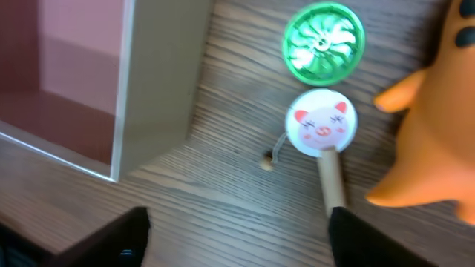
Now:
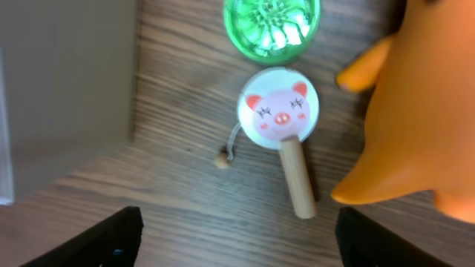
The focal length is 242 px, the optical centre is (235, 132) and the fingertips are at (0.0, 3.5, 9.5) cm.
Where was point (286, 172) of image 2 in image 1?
[322, 177]
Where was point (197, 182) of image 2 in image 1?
[241, 180]
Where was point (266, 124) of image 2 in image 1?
[309, 135]
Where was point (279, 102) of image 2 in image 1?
[322, 117]
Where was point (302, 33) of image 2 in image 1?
[347, 62]
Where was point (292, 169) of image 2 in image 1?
[328, 176]
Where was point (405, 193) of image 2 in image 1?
[428, 201]
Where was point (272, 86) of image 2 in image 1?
[317, 103]
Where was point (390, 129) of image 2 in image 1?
[418, 146]
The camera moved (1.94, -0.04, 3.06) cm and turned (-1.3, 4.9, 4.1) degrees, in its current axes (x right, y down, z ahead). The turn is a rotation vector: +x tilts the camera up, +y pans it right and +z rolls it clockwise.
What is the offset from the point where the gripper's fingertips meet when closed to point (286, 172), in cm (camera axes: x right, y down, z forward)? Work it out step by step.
Match in image 1: (322, 177)
Lens distortion: small
With the camera's turn undone = (322, 177) rotated by (1.3, -4.9, -4.1) degrees = (302, 165)
Parallax in x = 302 - 286 = 16 px
Pixels from centre = 302 - 235 = 67 px
Depth = (focal length * move right - pixels from centre * move ahead) / parallax = (242 * 1.94 - 67 * 3.06) / 16 = (469.48 - 205.02) / 16 = 264.46 / 16 = 16.5 cm
Right of the camera = (x - centre x) * depth / focal length = (286 - 235) * 16.5 / 242 = 3.5 cm
Down from the camera = (y - centre y) * depth / focal length = (172 - 132) * 16.5 / 242 = 2.7 cm
Offset = (right, down, depth) - fingertips = (3.5, 2.7, 16.5) - (0.0, 3.5, 9.5) = (3.5, -0.8, 7.0) cm
Between the fingers? no
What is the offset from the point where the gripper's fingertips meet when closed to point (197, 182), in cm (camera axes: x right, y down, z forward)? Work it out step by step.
Match in image 1: (241, 180)
Lens distortion: small
With the camera's turn undone = (241, 180) rotated by (1.3, -4.9, -4.1) degrees = (224, 175)
Parallax in x = 224 - 197 = 27 px
Pixels from centre = 224 - 235 = -11 px
Depth = (focal length * move right - pixels from centre * move ahead) / parallax = (242 * 1.94 - (-11) * 3.06) / 27 = (469.48 - (-33.66)) / 27 = 503.14 / 27 = 18.6 cm
Right of the camera = (x - centre x) * depth / focal length = (197 - 235) * 18.6 / 242 = -2.9 cm
Down from the camera = (y - centre y) * depth / focal length = (182 - 132) * 18.6 / 242 = 3.8 cm
Offset = (right, down, depth) - fingertips = (-2.9, 3.8, 18.6) - (0.0, 3.5, 9.5) = (-2.9, 0.3, 9.1) cm
Between the fingers? no
